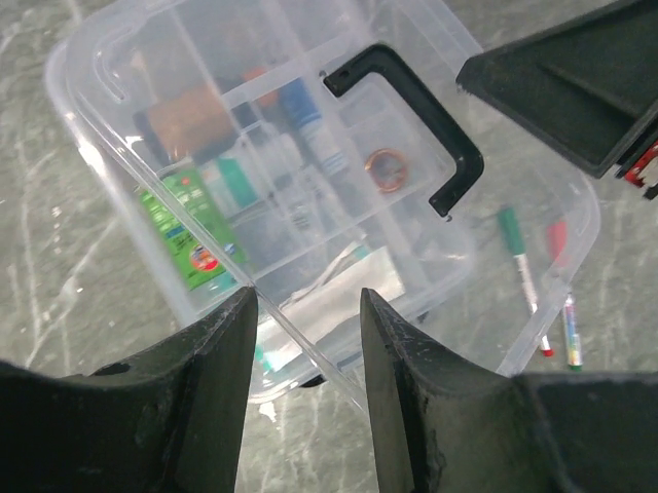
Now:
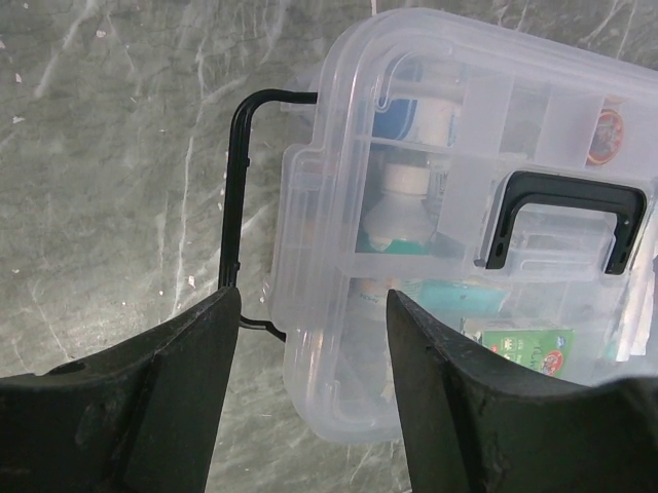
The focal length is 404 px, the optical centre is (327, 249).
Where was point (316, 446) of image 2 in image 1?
hidden
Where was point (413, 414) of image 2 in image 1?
on the gripper
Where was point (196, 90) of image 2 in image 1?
[21, 168]
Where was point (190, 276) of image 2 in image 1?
[45, 312]
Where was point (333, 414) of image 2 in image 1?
moved
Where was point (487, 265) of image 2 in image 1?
moved
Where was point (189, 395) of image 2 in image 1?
on the gripper
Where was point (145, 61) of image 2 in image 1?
out of view
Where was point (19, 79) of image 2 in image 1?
out of view
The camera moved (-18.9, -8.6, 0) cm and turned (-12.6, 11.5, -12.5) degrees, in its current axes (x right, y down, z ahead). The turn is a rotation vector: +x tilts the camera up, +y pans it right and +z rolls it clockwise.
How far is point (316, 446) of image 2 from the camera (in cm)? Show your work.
Match in image 1: hidden, so can't triangulate
Estimated depth: about 33.2 cm
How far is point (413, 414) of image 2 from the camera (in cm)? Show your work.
Match in image 1: it moves with the camera, so can't triangulate
Estimated depth: about 10.0 cm
